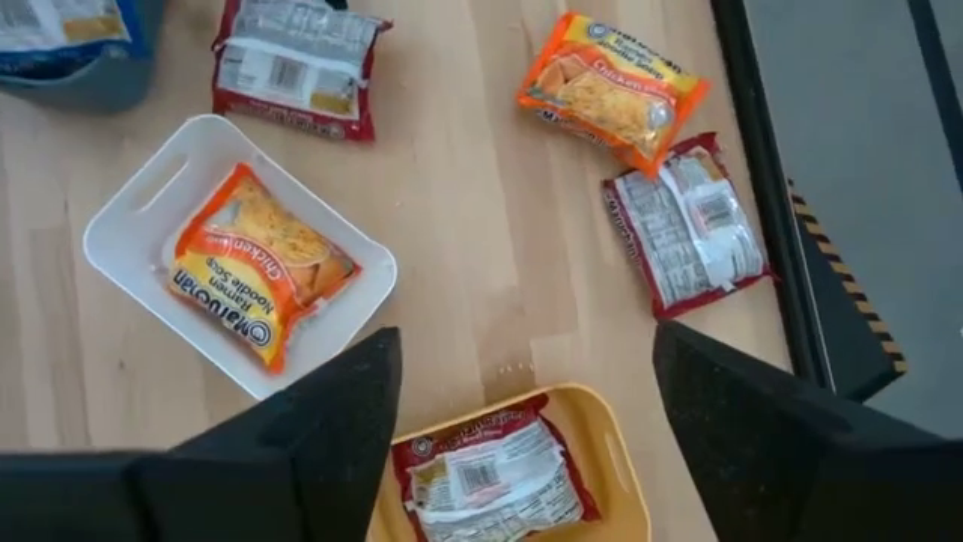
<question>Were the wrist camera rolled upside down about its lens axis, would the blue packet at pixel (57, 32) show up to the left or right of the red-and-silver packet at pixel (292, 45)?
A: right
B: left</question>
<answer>A</answer>
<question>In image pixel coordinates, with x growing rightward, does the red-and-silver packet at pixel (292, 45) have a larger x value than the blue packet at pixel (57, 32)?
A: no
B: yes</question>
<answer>B</answer>
